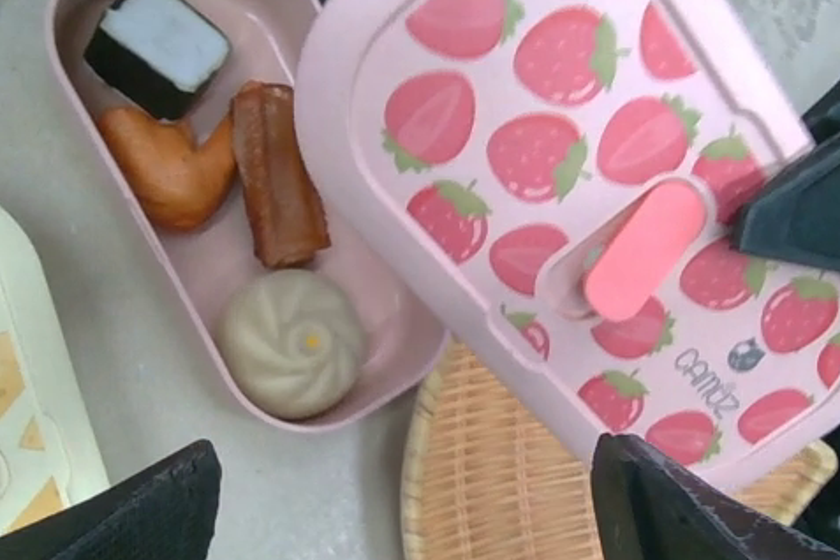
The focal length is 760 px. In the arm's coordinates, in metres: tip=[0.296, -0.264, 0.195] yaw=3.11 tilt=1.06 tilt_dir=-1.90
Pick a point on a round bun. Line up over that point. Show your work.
Round bun: at (293, 344)
Where the gripper would land: (225, 438)
Error right in the image ~ 0.014 m
Error up in the image ~ 0.034 m
Image right, in the arm's axes = (cos(yaw), sin(yaw)) = (cos(3.11), sin(3.11)) = (-1.000, 0.032)
Image up, in the arm's axes = (-sin(yaw), cos(yaw)) = (-0.032, -1.000)
Move = error right * image right + error up * image up = 0.014 * (-1.000, 0.032) + 0.034 * (-0.032, -1.000) = (-0.015, -0.034) m
New position = tip + move = (0.296, -0.264) + (-0.015, -0.034) = (0.281, -0.298) m
Distance to move = sqrt((-0.015)**2 + (-0.034)**2) = 0.037 m
Already lined up (within 0.02 m)? 0.037 >= 0.02, so no
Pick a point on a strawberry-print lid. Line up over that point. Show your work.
Strawberry-print lid: at (530, 124)
Where the gripper would land: (225, 438)
Error right in the image ~ 0.031 m
Error up in the image ~ 0.075 m
Image right, in the arm's axes = (cos(yaw), sin(yaw)) = (cos(3.11), sin(3.11)) = (-1.000, 0.032)
Image up, in the arm's axes = (-sin(yaw), cos(yaw)) = (-0.032, -1.000)
Move = error right * image right + error up * image up = 0.031 * (-1.000, 0.032) + 0.075 * (-0.032, -1.000) = (-0.033, -0.074) m
New position = tip + move = (0.296, -0.264) + (-0.033, -0.074) = (0.263, -0.338) m
Distance to move = sqrt((-0.033)**2 + (-0.074)**2) = 0.081 m
Already lined up (within 0.02 m)? 0.081 >= 0.02, so no
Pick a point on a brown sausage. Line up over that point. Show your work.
Brown sausage: at (279, 175)
Where the gripper would land: (225, 438)
Error right in the image ~ 0.009 m
Error up in the image ~ 0.102 m
Image right, in the arm's axes = (cos(yaw), sin(yaw)) = (cos(3.11), sin(3.11)) = (-1.000, 0.032)
Image up, in the arm's axes = (-sin(yaw), cos(yaw)) = (-0.032, -1.000)
Move = error right * image right + error up * image up = 0.009 * (-1.000, 0.032) + 0.102 * (-0.032, -1.000) = (-0.012, -0.102) m
New position = tip + move = (0.296, -0.264) + (-0.012, -0.102) = (0.284, -0.366) m
Distance to move = sqrt((-0.012)**2 + (-0.102)**2) = 0.103 m
Already lined up (within 0.02 m)? 0.103 >= 0.02, so no
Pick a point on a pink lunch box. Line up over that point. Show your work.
Pink lunch box: at (57, 36)
Where the gripper would land: (225, 438)
Error right in the image ~ -0.072 m
Error up in the image ~ 0.136 m
Image right, in the arm's axes = (cos(yaw), sin(yaw)) = (cos(3.11), sin(3.11)) = (-1.000, 0.032)
Image up, in the arm's axes = (-sin(yaw), cos(yaw)) = (-0.032, -1.000)
Move = error right * image right + error up * image up = -0.072 * (-1.000, 0.032) + 0.136 * (-0.032, -1.000) = (0.068, -0.138) m
New position = tip + move = (0.296, -0.264) + (0.068, -0.138) = (0.364, -0.402) m
Distance to move = sqrt(0.068**2 + (-0.138)**2) = 0.154 m
Already lined up (within 0.02 m)? 0.154 >= 0.02, so no
